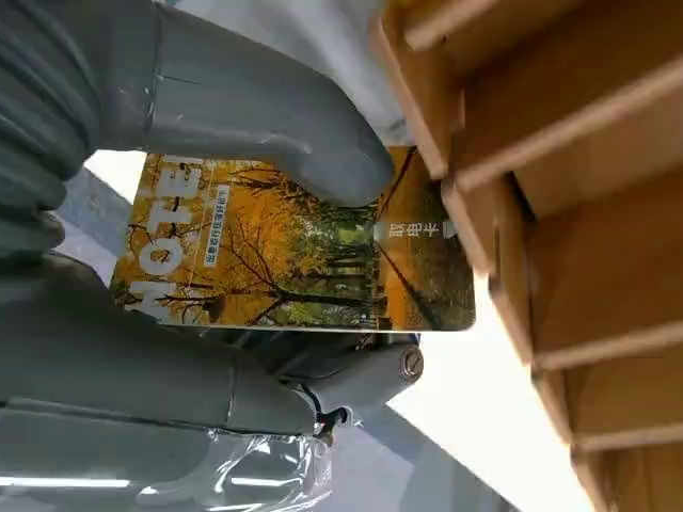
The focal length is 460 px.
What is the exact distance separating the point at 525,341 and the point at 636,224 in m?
0.047

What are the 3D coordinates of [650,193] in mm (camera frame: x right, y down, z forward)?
(91, -18, 128)

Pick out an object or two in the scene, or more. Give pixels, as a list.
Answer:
- card (290, 255)

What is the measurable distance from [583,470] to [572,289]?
54 millimetres

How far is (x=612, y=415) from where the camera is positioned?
0.119 m

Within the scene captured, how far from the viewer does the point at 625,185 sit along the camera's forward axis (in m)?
0.136

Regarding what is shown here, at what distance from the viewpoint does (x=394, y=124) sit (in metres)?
0.167

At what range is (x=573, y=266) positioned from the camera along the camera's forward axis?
131mm

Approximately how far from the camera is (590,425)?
0.399 ft

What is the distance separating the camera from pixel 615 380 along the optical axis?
124mm

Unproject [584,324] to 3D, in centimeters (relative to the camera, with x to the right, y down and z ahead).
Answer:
(6.4, 1.8, 11.6)

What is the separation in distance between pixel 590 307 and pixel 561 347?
0.014 meters

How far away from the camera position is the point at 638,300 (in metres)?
0.109

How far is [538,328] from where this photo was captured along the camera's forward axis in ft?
0.412

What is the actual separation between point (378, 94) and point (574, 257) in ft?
0.277
